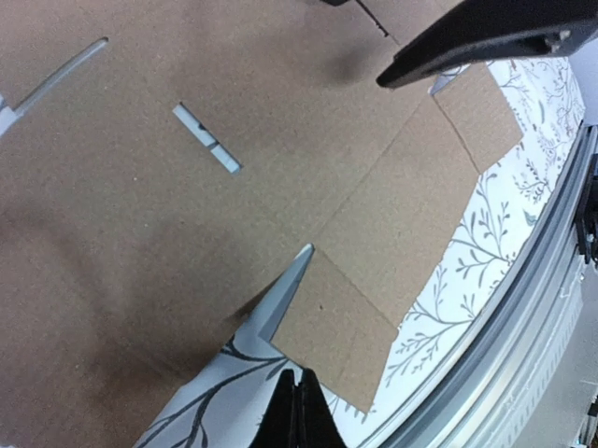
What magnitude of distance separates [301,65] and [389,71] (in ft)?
0.122

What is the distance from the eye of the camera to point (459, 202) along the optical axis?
0.503ft

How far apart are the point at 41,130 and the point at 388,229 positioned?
0.134 meters

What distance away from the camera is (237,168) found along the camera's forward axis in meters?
0.104

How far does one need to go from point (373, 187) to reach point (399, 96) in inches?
1.94

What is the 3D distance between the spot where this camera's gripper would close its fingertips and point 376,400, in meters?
0.056

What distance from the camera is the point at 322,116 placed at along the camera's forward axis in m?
0.119

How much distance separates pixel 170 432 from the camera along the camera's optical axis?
88mm

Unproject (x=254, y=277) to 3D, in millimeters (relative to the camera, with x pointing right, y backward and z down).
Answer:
(-14, -104, 19)

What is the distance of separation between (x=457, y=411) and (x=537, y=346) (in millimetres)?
117

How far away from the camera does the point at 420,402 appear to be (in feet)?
0.520

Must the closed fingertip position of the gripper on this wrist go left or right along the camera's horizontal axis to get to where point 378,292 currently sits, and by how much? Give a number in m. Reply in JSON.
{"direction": "right", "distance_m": 0.034}

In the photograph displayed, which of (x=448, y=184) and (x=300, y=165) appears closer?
(x=300, y=165)

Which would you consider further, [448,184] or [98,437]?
[448,184]

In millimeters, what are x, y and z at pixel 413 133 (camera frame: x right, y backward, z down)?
(55, -140, -40)

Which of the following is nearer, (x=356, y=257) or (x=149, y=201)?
(x=149, y=201)

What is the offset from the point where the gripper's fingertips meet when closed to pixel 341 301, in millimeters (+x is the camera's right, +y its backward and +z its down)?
(16, -21, -23)

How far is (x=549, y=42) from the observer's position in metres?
0.072

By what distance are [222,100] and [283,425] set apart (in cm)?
9.9

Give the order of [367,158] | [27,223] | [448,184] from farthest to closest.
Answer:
[448,184]
[367,158]
[27,223]

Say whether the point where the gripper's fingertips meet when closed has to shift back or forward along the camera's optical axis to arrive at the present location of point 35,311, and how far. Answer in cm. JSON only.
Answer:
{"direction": "back", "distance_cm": 2.0}

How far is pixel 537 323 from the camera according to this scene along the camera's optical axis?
0.661ft

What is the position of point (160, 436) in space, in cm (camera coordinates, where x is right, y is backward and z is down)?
(-4.7, -8.6, 7.5)

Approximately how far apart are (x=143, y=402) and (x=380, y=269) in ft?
0.338

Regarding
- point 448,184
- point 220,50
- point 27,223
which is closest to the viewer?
point 27,223

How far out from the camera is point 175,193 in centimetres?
9.4

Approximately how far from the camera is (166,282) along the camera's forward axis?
92 mm
